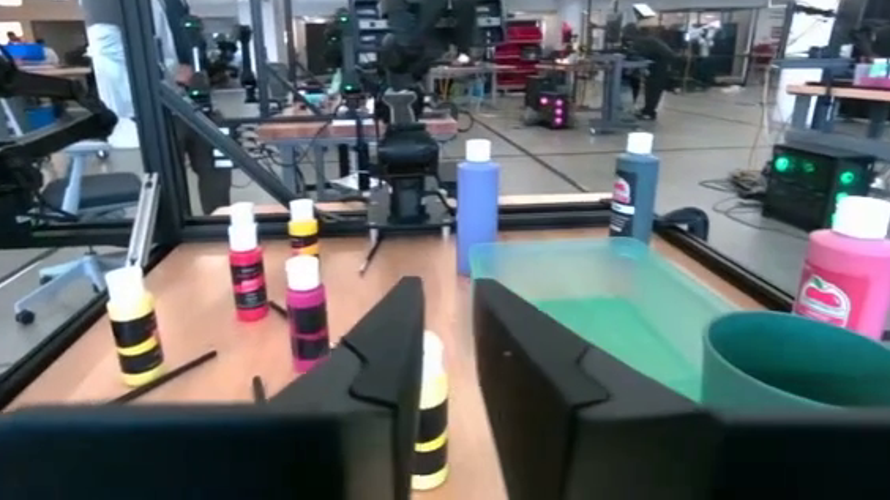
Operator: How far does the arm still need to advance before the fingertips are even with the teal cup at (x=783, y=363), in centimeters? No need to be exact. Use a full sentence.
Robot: Projected onto the approach axis, the distance from the fingertips to the teal cup at (x=783, y=363) comes to 14 centimeters.
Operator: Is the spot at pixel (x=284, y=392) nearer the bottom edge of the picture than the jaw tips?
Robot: Yes.
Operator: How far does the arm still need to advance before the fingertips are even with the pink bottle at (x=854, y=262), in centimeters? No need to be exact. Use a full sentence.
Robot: Projected onto the approach axis, the distance from the fingertips to the pink bottle at (x=854, y=262) comes to 20 centimeters.
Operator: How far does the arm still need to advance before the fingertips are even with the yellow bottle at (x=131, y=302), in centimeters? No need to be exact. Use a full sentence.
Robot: Projected onto the approach axis, the distance from the fingertips to the yellow bottle at (x=131, y=302) comes to 27 centimeters.
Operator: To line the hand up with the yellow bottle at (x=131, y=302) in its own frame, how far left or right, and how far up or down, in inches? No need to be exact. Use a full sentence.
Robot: Aligning the claw with the yellow bottle at (x=131, y=302) in the gripper's frame takes 9 inches left and 6 inches down.
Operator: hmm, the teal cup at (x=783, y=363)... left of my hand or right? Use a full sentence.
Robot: The side of the gripper that the teal cup at (x=783, y=363) is on is the right.
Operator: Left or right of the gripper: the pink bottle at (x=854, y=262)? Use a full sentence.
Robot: In the photo, the pink bottle at (x=854, y=262) is found to the right of the gripper.
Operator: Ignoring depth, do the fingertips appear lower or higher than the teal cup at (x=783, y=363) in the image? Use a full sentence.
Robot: The fingertips are higher in the image.
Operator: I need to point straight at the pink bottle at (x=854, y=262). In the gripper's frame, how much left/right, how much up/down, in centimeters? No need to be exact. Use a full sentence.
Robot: The sideways and vertical offset from the gripper's axis to the pink bottle at (x=854, y=262) is 28 centimeters right and 9 centimeters down.
